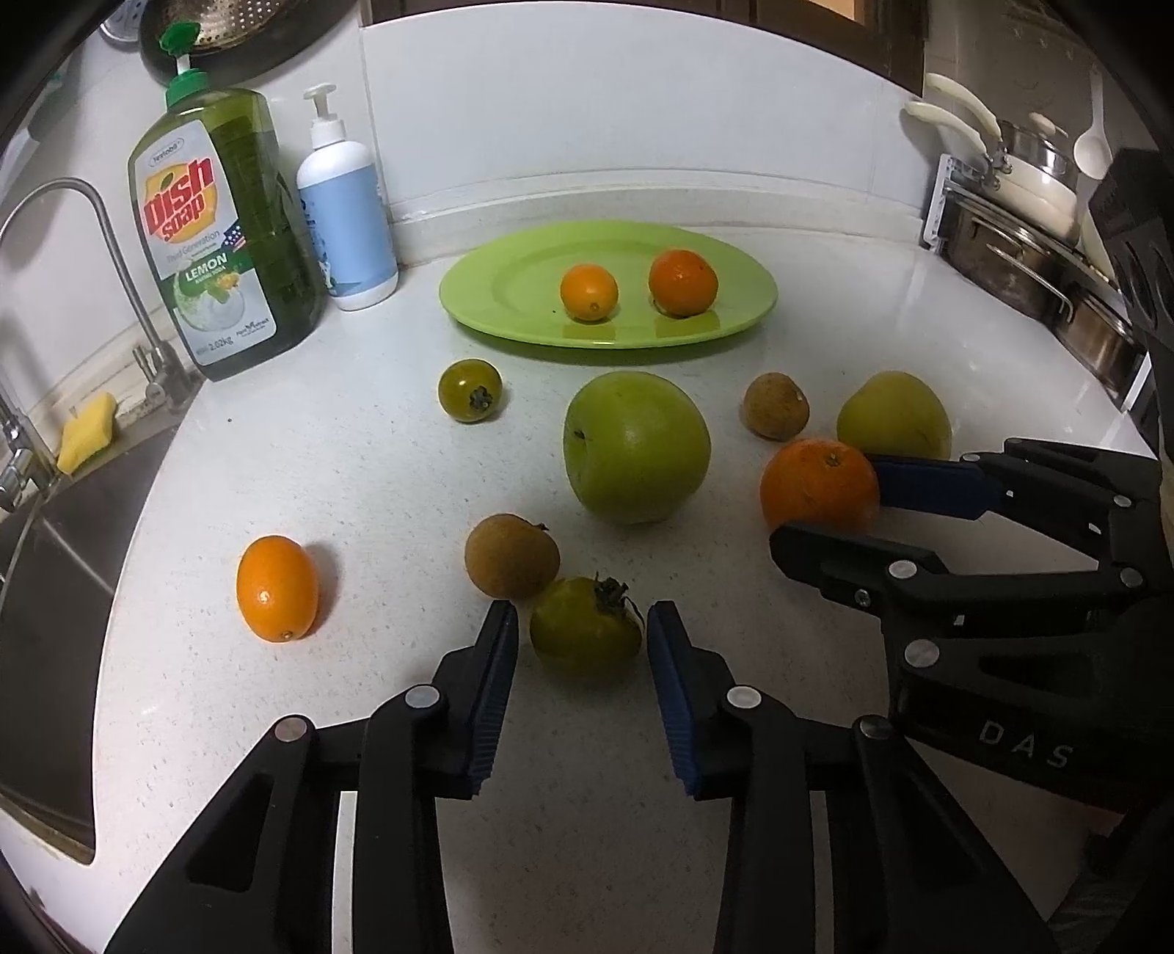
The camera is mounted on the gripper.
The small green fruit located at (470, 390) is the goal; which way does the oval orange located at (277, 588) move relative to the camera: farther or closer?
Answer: Farther
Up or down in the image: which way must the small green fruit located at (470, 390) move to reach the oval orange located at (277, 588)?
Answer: Down
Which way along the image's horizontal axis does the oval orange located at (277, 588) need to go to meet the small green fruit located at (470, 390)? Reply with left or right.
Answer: Right
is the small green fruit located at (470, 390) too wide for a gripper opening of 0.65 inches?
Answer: Yes
